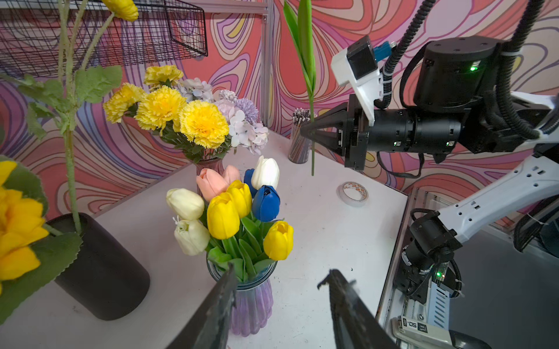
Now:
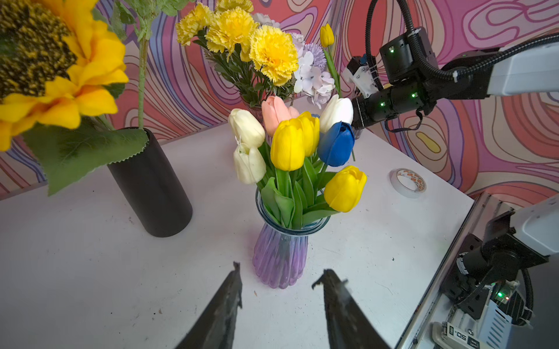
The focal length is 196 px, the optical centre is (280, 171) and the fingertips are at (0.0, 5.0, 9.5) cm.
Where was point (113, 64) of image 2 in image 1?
[31, 225]
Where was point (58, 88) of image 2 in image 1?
out of view
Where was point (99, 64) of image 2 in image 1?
[16, 234]
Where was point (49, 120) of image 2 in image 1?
out of view
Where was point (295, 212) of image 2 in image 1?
[246, 264]
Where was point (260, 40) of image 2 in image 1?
[189, 115]
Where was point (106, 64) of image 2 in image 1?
[24, 227]
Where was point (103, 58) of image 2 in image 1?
[19, 222]
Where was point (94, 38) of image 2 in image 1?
[9, 208]
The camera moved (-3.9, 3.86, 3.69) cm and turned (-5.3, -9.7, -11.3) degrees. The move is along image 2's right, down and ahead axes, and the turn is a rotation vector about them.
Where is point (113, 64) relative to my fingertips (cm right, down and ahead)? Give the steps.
In image 1: (31, 225)
Lens distortion: small, but non-square pixels can throw off triangulation
Depth ≈ 9.1 cm
Right of the camera ≈ -7.8 cm
Down from the camera ≈ -4.7 cm
From the fingertips = (right, down, depth) − fingertips = (-7.8, -4.7, 9.1) − (0.0, 5.0, 9.5) = (-7.8, -9.7, -0.4) cm
Between the fingers? no
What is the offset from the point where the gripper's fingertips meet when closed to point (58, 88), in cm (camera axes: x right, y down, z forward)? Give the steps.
In image 1: out of view, so can't triangulate
Depth ≈ 8.4 cm
Right of the camera ≈ -9.6 cm
Down from the camera ≈ -3.3 cm
From the fingertips = (right, down, depth) − fingertips = (-9.6, -3.3, 8.4) − (0.0, 5.0, 9.5) = (-9.6, -8.3, -1.1) cm
Between the fingers? no
